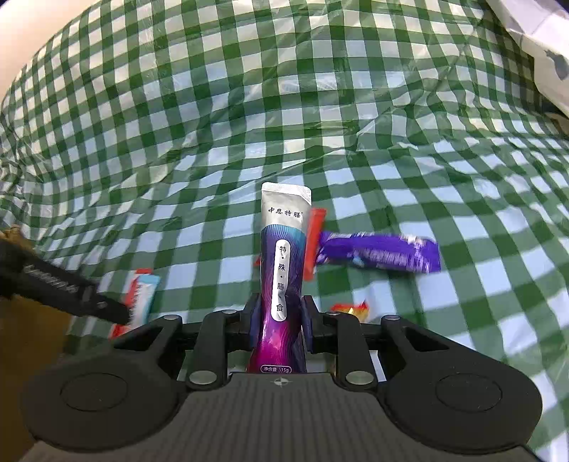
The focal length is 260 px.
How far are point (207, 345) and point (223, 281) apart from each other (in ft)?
0.580

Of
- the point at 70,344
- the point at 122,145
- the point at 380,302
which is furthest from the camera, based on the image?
the point at 122,145

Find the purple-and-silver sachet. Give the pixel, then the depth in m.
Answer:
(282,270), 0.132 m

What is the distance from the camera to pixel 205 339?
2.95 inches

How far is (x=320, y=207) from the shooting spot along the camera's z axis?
282mm

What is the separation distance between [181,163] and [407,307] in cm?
39.1

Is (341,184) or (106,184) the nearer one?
(341,184)

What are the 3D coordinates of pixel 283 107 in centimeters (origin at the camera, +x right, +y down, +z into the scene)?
(0.4, -21.0, 39.2)

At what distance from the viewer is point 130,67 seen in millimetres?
351

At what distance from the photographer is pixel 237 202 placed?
0.322 meters

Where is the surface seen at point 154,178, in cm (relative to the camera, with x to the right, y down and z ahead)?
(-21.7, -10.1, 41.1)

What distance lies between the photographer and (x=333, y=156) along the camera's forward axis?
1.141ft

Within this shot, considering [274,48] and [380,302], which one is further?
[274,48]

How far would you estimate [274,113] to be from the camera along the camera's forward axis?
39.6cm

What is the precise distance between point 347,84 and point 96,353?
45.0 cm

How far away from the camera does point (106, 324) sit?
230 mm

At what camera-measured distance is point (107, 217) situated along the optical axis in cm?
39.1

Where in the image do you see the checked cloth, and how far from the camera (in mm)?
(249, 106), 392 mm

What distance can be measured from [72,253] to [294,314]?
1.384 ft
